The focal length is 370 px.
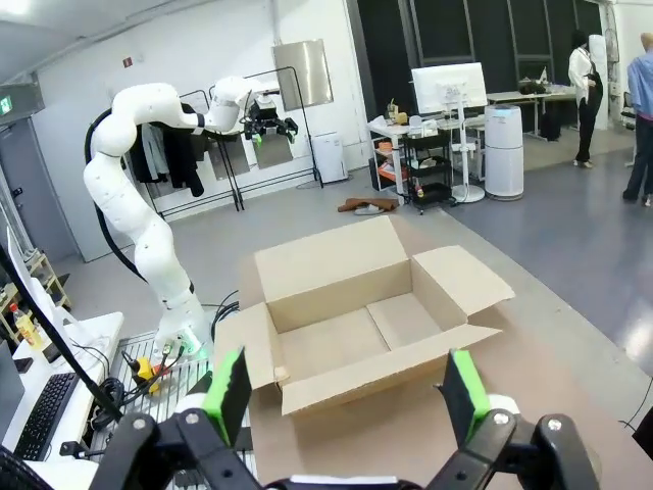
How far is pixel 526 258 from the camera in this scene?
7.691ft

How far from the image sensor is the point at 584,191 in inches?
121.45

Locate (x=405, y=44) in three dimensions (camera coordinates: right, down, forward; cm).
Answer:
(101.8, -271.7, 413.7)

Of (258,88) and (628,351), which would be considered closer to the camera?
(258,88)

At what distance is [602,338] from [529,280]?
677mm

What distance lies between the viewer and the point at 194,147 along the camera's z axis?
3.838 metres

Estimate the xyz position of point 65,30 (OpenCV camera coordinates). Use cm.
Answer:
(-294.4, -250.9, 275.5)

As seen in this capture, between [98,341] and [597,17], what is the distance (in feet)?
27.218

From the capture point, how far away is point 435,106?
305.1cm

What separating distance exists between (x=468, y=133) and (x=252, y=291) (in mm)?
3285

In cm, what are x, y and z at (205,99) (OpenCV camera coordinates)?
(-145.5, -183.4, 392.6)

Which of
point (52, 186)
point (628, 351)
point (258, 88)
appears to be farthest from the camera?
point (52, 186)

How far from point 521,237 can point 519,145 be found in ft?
3.228

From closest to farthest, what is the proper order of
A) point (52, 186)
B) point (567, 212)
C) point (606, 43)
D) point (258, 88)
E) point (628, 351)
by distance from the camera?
point (258, 88), point (628, 351), point (567, 212), point (52, 186), point (606, 43)

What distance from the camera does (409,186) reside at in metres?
3.397

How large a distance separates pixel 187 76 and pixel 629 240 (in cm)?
480.0

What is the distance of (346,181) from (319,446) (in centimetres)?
404.5

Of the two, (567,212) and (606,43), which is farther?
(606,43)

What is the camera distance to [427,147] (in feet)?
10.149

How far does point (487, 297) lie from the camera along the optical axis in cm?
64.6

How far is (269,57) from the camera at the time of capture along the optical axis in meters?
3.911

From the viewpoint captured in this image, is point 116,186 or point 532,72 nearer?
point 116,186

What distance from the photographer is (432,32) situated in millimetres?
4089
